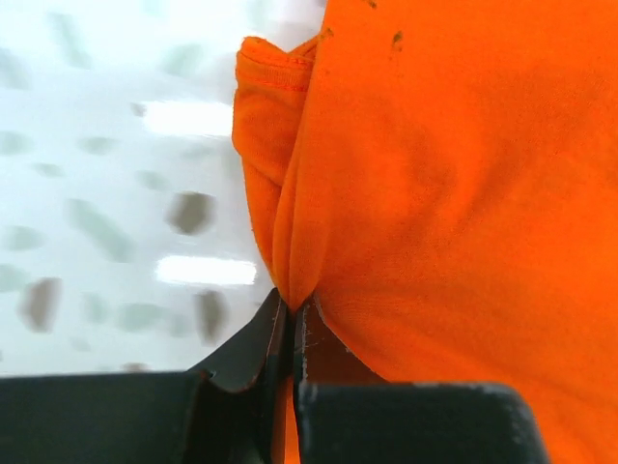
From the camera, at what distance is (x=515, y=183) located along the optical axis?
135 millimetres

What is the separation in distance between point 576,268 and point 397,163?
0.08 meters

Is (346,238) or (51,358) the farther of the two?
(51,358)

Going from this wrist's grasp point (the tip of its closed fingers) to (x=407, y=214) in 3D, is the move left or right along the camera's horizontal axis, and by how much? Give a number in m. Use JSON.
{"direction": "right", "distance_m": 0.042}

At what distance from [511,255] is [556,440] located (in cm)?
8.6

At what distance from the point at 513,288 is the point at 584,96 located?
2.85 inches

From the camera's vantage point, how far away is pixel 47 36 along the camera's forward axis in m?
0.14

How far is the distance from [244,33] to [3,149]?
10.5cm

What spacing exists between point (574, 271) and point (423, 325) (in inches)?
2.38

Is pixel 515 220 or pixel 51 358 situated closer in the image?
pixel 515 220

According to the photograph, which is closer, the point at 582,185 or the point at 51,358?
the point at 582,185

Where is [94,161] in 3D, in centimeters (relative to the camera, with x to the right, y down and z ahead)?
(-8.7, -2.9, 14.7)

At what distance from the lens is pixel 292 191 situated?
5.27 inches

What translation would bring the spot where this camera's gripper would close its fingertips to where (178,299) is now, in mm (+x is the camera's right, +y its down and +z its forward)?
(-51, 3, 14)

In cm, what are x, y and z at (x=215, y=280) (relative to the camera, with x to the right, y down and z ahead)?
(-4.2, 1.9, 15.9)

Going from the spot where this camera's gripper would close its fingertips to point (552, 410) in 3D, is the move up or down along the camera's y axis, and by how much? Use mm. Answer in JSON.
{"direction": "down", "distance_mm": 48}

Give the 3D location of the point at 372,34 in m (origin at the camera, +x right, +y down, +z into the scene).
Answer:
(0.020, -0.069, 0.128)

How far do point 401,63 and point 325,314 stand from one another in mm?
95

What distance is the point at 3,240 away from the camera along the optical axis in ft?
0.51

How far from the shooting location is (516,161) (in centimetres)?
13.4

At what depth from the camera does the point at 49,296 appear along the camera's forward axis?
6.38 inches

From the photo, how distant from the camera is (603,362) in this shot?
0.490ft

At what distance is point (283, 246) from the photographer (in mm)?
135

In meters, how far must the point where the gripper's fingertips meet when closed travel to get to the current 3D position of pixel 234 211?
0.04

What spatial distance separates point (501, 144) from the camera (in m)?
0.13
